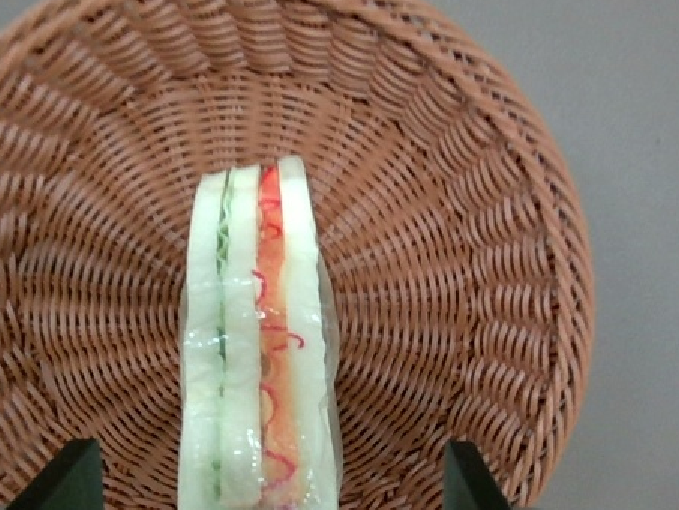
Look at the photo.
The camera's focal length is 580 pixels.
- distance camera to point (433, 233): 275 mm
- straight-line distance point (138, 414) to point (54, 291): 72 mm
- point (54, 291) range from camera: 273 mm
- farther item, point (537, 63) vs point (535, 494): point (537, 63)
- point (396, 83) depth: 248 mm
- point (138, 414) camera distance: 280 mm
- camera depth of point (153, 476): 284 mm
